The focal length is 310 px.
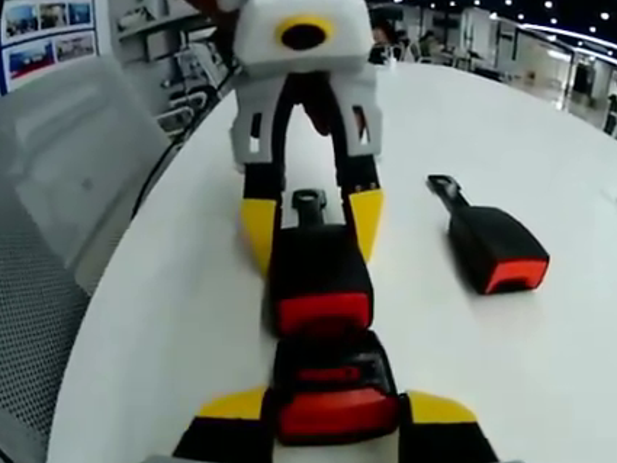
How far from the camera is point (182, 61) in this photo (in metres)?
2.06

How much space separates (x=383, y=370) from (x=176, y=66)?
2663 millimetres

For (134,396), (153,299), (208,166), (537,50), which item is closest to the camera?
(134,396)

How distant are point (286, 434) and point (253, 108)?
177 millimetres

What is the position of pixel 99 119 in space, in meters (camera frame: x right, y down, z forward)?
(-0.256, -0.142, 0.294)

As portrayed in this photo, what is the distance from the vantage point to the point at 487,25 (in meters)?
4.35

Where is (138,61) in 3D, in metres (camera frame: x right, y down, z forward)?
(-1.507, -1.530, 2.103)

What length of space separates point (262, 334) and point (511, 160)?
381 mm

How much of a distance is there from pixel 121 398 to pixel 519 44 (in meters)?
6.85

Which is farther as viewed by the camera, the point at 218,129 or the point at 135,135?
the point at 218,129

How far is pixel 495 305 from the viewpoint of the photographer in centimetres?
15.8

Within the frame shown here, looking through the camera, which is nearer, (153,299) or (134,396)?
(134,396)

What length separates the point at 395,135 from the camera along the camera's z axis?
0.40 meters

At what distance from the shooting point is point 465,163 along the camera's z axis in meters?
0.32

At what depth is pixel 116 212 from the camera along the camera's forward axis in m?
0.30

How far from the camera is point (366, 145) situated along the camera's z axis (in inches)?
7.15

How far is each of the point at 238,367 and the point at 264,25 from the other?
17.0 cm

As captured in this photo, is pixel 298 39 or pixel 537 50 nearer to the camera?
pixel 298 39

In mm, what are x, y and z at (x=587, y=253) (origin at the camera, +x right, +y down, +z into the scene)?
(245, 12, 187)

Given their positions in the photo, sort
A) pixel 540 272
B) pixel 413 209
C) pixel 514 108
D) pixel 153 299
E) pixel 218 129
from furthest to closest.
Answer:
pixel 514 108
pixel 218 129
pixel 413 209
pixel 153 299
pixel 540 272

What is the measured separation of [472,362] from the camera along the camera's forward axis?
5.14 inches

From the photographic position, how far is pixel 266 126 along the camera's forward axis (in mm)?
181

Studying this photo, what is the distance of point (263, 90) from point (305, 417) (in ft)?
0.58
